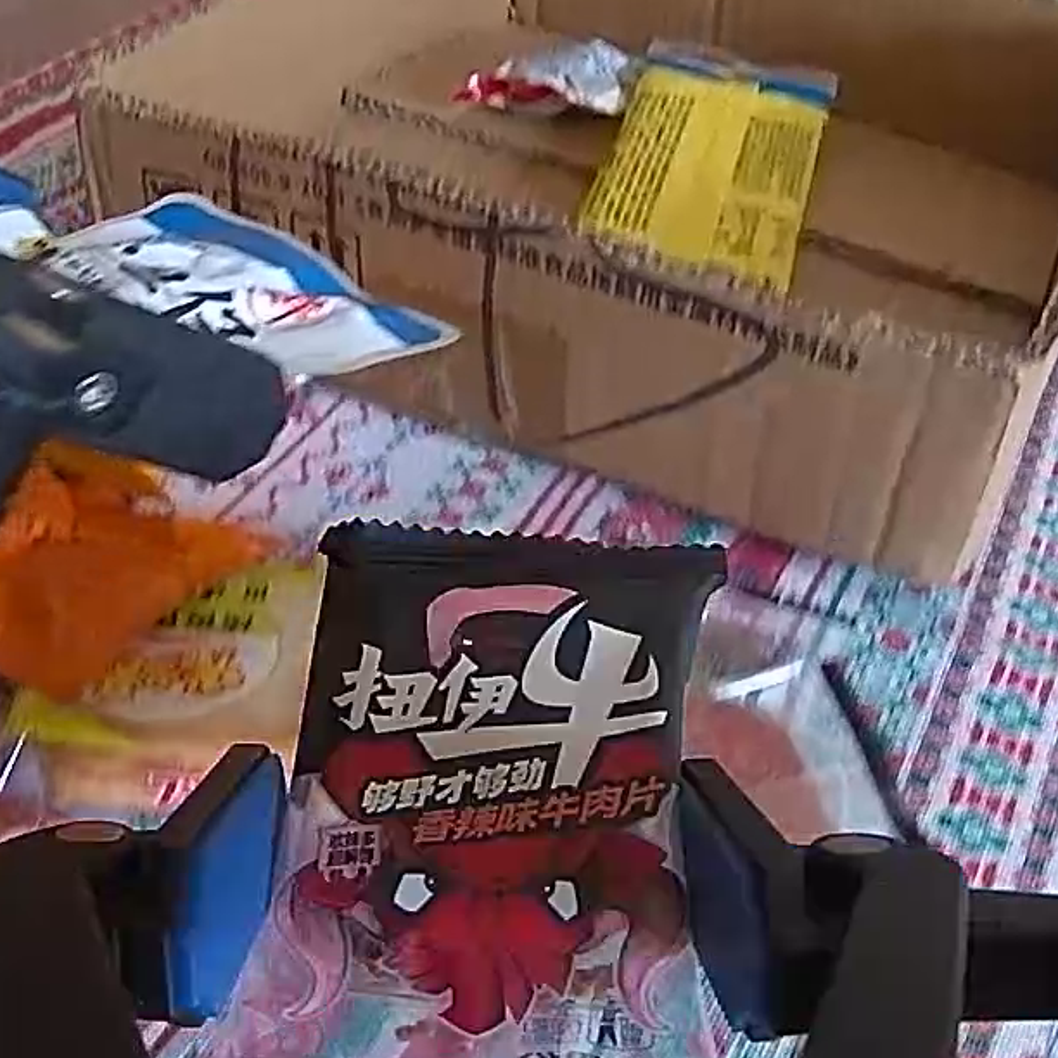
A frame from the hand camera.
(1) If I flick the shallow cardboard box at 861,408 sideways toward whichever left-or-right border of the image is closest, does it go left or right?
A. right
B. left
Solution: A
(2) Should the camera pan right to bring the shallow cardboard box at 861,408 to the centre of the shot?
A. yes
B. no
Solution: A
